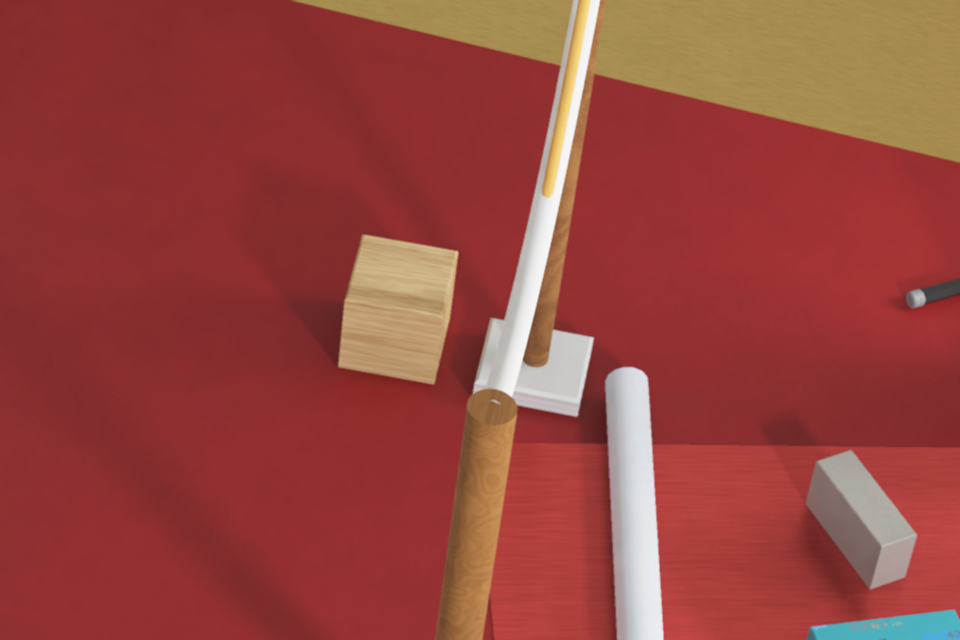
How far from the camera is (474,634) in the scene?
5.228ft

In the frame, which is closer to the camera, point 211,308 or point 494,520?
point 494,520

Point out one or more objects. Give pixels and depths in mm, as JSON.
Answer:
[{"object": "block", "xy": [861, 519], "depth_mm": 1808}]

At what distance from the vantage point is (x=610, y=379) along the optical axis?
1.89 meters

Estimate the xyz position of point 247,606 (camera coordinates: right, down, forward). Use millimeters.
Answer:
(-126, 155, 1770)

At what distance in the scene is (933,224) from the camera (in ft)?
6.71

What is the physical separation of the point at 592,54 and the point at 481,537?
0.32 meters

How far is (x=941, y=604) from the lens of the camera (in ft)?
5.97

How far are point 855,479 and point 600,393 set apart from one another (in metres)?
0.17

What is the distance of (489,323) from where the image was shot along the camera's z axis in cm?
192.3

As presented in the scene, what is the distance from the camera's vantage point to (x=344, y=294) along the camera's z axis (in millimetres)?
1948

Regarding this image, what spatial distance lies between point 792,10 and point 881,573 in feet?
6.20

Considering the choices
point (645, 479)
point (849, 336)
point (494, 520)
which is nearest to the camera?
point (494, 520)

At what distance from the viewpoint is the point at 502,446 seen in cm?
149.9

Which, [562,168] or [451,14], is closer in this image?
[562,168]

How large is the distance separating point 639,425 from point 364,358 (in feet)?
0.54

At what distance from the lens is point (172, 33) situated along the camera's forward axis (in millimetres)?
2103

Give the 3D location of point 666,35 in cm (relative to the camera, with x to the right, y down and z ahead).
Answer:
(20.4, -31.1, 358.4)
